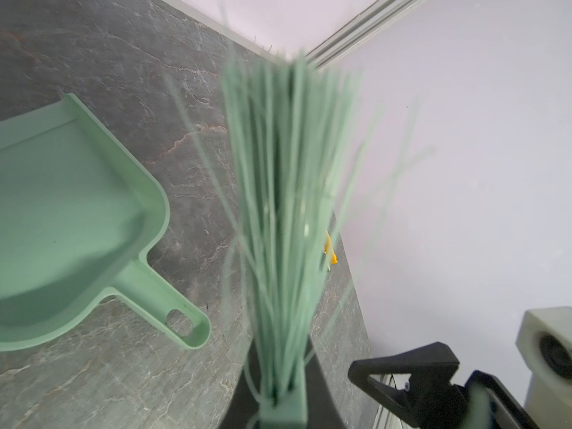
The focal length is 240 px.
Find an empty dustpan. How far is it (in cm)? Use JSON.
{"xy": [39, 222], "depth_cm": 17.1}
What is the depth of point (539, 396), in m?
0.139
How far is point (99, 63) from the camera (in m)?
0.227
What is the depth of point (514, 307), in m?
0.459
